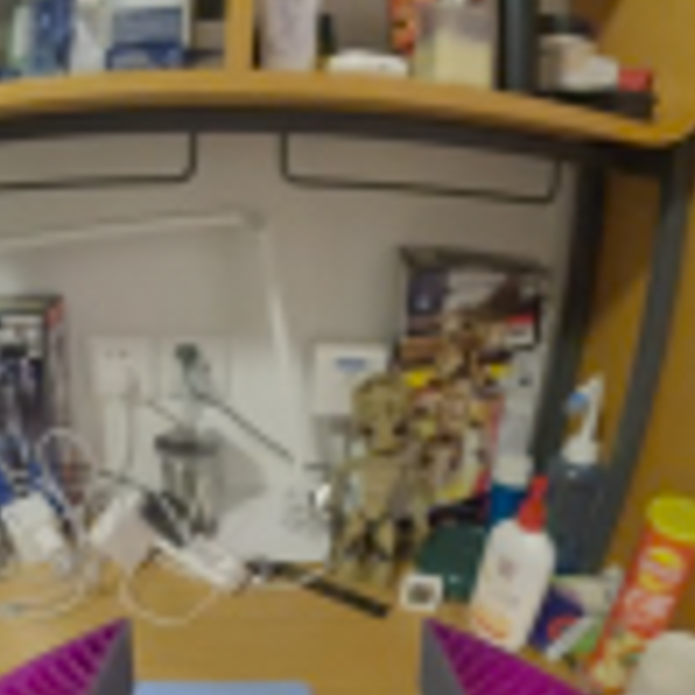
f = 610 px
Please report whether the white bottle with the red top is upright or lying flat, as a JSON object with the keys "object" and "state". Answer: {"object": "white bottle with red top", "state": "upright"}
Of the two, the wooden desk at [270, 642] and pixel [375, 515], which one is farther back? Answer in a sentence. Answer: Of the wooden desk at [270, 642] and pixel [375, 515], the one sitting further away is pixel [375, 515].
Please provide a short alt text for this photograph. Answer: A cluttered wooden desk beneath a shelf, with a figurine, bottles, cables and a white lamp against a pale wall.
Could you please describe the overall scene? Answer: The photograph shows a wooden desk with a shelf above it, set against a pale wall with electrical sockets. White cables and adapters lie on the left, while a brown figurine, several bottles and a red tube with a yellow lid stand towards the right. Two purple and grey gripper fingers are visible at the bottom edge.
